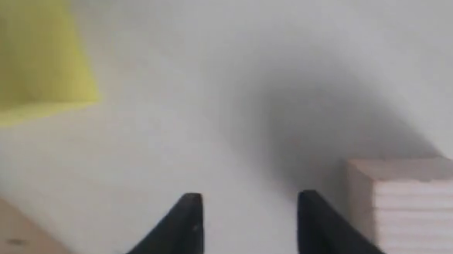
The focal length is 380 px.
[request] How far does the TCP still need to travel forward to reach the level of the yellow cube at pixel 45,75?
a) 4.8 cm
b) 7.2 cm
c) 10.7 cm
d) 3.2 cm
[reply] a
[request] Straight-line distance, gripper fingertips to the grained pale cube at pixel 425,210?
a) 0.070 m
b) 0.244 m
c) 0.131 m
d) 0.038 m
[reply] a
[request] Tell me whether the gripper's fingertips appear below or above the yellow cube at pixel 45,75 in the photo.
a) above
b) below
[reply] b
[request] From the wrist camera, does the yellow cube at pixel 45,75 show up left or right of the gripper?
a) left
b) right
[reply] a
